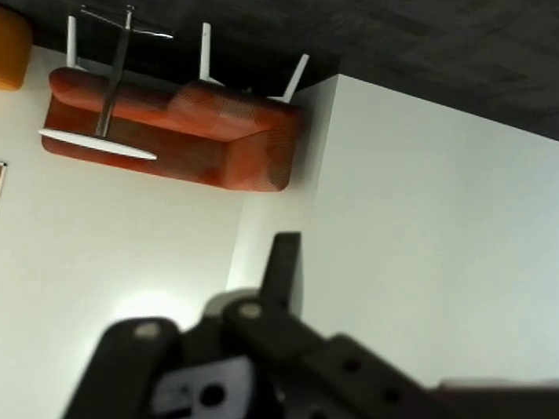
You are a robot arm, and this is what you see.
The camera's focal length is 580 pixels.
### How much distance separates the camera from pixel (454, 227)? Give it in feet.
15.3 feet

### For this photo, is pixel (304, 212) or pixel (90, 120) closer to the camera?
pixel (304, 212)

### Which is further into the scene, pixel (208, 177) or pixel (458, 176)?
pixel (208, 177)

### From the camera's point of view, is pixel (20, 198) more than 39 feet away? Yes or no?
no

